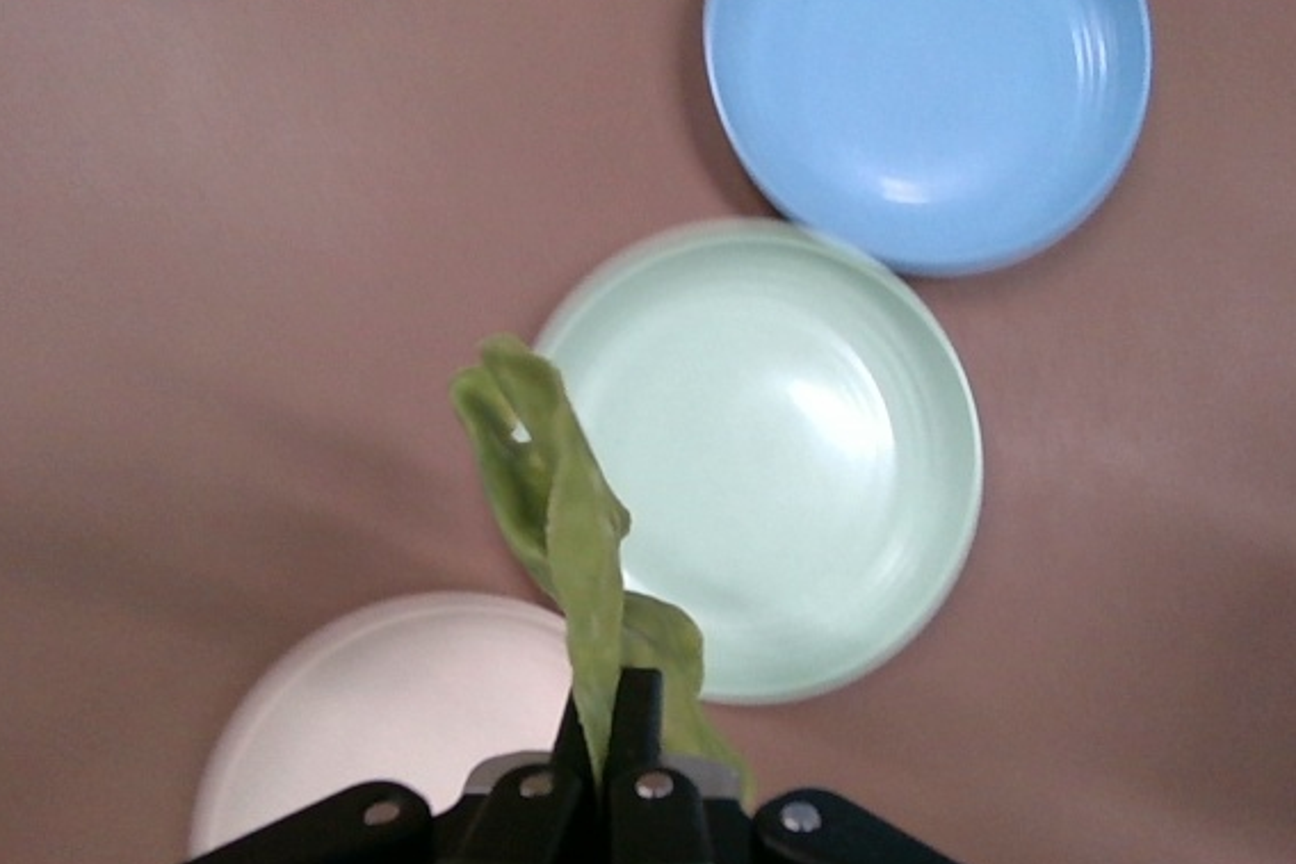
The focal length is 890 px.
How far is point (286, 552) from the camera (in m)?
0.38
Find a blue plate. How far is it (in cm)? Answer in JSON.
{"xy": [932, 44], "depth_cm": 39.4}
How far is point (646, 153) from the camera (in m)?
0.40
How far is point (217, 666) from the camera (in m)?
0.38
